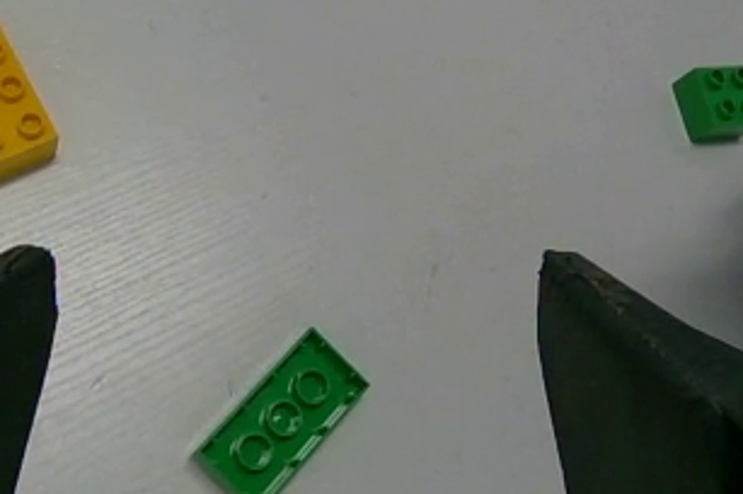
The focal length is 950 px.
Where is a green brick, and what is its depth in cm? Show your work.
Location: (313, 386)
Endpoints: (225, 485), (343, 357)
Size in the image = √((343 - 225)² + (485 - 357)²) = 174 px
Actual size ≈ 6.4 cm
Distance from the camera = focal length × actual size / size in the image = 950 × 6.4 / 174 = 34.9 cm
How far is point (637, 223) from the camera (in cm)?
43.9
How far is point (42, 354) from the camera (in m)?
0.142
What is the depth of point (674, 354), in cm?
9.8
